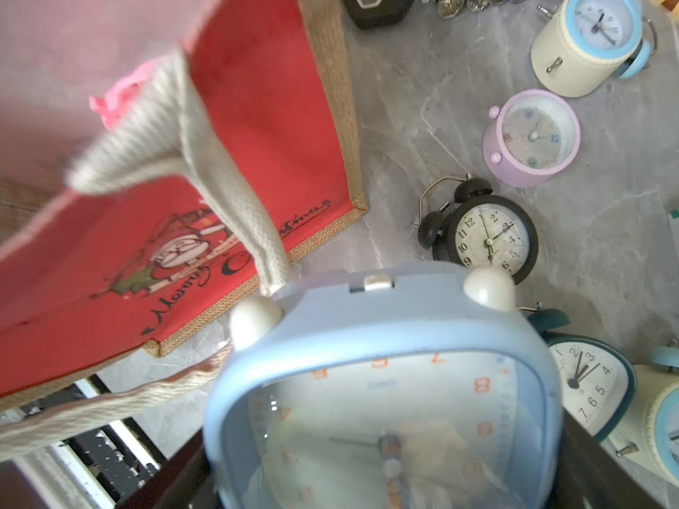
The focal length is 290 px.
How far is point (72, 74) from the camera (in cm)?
19.8
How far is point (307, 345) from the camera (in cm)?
6.3
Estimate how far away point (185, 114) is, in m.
0.07
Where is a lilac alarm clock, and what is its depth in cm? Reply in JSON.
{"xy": [531, 139], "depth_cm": 28.9}
